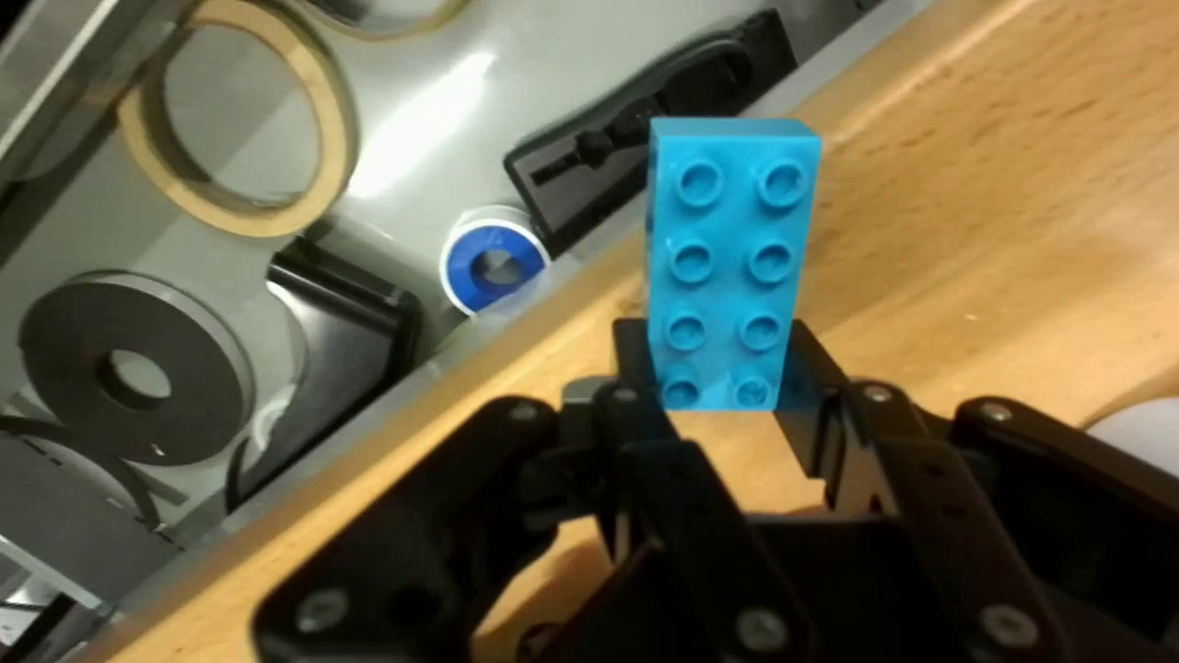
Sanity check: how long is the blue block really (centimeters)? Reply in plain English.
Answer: 6.6 cm, roughly.
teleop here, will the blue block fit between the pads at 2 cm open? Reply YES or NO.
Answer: NO
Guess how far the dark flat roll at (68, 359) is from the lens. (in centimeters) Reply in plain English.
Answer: 38.1 cm, roughly.
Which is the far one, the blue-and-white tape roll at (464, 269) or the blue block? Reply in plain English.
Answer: It would be the blue-and-white tape roll.
